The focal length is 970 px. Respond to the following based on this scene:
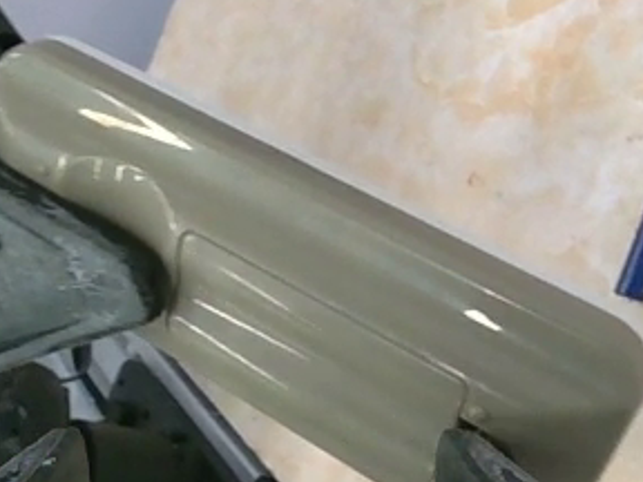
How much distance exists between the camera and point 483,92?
1.337 feet

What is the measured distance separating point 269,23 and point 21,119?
1.288 ft

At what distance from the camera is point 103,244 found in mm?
167

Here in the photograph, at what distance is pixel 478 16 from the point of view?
0.421 meters

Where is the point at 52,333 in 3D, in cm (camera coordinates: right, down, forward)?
(-5.0, 1.7, 17.8)

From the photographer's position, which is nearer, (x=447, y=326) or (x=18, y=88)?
(x=447, y=326)

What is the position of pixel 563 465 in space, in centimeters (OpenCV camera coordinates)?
(3.7, 3.4, 14.7)

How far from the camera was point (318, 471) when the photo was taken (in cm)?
42.5

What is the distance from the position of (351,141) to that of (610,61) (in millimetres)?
143

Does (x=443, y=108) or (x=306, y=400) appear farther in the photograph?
(x=443, y=108)

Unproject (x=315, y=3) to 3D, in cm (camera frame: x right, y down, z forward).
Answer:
(-0.4, -12.5, 52.3)

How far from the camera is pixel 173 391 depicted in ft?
1.725

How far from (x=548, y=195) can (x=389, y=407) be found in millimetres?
225

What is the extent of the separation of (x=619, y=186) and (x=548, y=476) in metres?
0.212

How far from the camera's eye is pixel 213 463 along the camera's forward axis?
471mm

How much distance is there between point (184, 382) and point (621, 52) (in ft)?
0.946

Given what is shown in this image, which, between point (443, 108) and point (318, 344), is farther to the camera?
point (443, 108)

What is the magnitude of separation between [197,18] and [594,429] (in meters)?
0.530

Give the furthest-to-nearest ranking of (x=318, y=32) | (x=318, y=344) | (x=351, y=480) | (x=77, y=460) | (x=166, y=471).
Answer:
(x=318, y=32) > (x=166, y=471) > (x=351, y=480) > (x=318, y=344) > (x=77, y=460)

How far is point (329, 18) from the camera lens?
1.680ft

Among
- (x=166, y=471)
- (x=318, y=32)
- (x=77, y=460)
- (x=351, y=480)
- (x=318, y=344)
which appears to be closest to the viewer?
(x=77, y=460)

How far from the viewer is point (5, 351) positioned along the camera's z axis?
184mm

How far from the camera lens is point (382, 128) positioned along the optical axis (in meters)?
0.453
